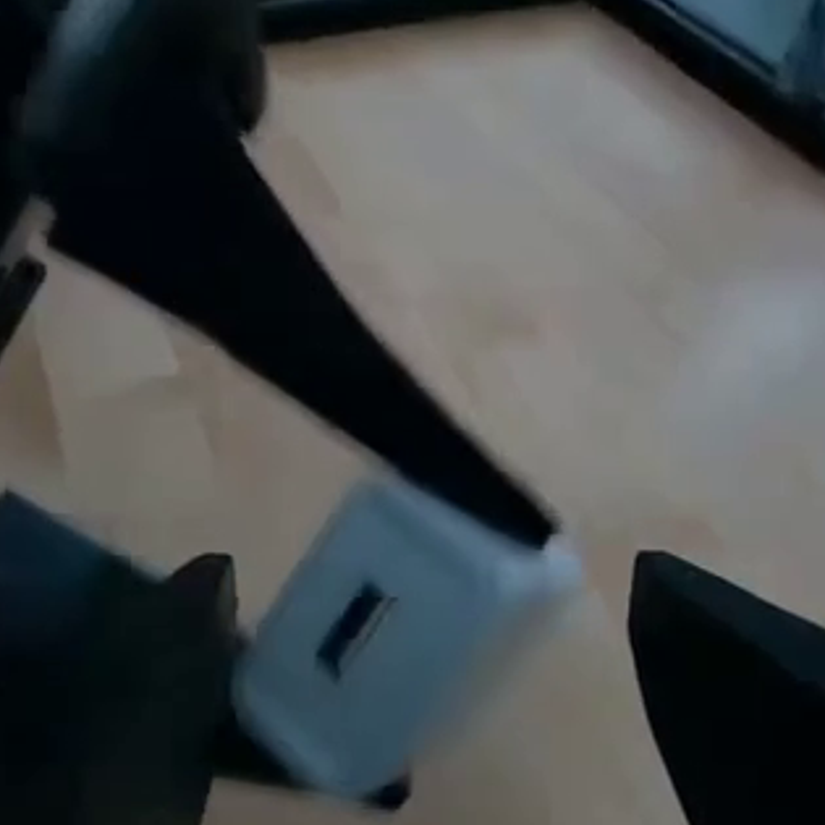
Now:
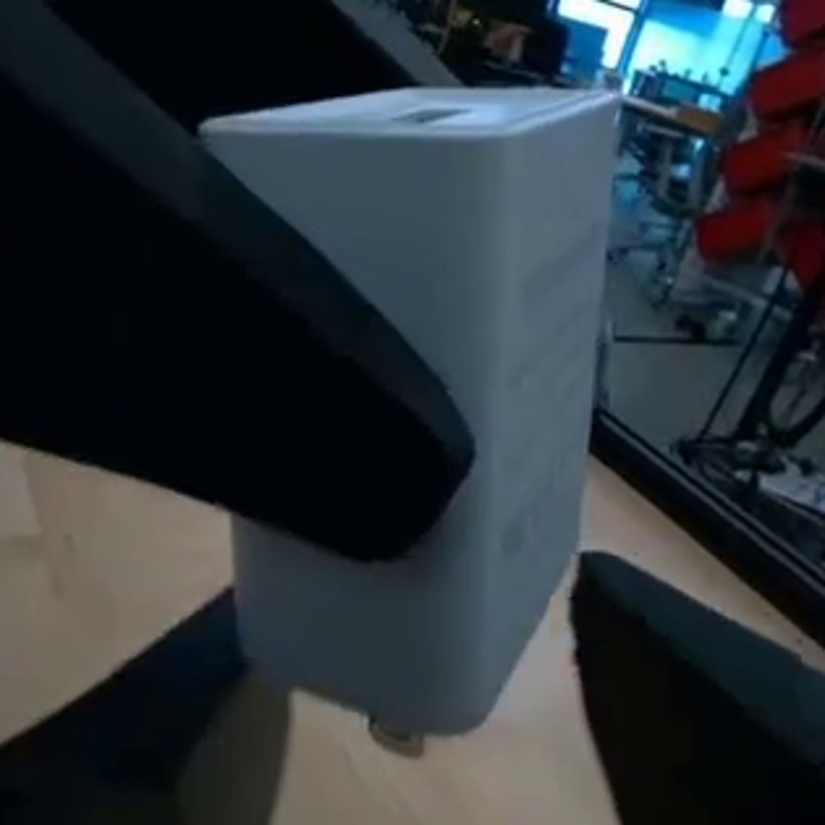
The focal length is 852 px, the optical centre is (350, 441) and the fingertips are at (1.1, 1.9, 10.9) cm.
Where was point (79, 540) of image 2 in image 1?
[225, 372]
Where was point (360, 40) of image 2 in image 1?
out of view
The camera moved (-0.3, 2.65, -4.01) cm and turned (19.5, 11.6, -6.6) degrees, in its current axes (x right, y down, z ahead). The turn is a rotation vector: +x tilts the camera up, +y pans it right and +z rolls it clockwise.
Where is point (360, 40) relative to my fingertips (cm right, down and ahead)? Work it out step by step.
In image 1: out of view, so can't triangulate
Depth by eye ≈ 9.3 cm
Right of the camera = (x - centre x) * depth / focal length = (360 - 350) * 9.3 / 852 = 0.1 cm
Down from the camera = (y - centre y) * depth / focal length = (40 - 441) * 9.3 / 852 = -4.4 cm
From the fingertips = (right, down, depth) - fingertips = (0.1, -4.4, 9.3) - (1.1, 1.9, 10.9) = (-1.0, -6.3, -1.6) cm
Between the fingers? no
